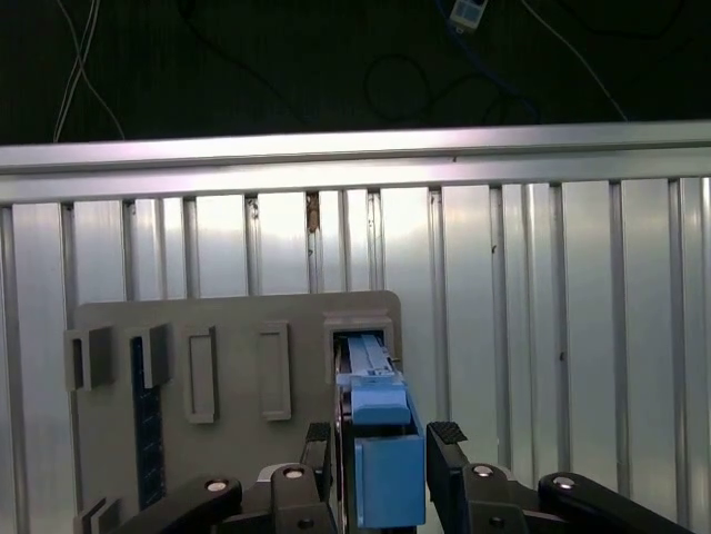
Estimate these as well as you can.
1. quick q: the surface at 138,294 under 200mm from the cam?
No.
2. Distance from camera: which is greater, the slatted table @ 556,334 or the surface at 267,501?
The slatted table @ 556,334.
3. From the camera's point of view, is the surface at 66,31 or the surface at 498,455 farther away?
The surface at 66,31.
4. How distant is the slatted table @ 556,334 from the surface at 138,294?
About 275mm.
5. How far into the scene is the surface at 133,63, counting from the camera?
About 1103mm.
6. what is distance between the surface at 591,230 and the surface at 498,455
About 160mm.
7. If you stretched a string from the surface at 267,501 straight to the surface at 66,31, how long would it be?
About 1388mm.
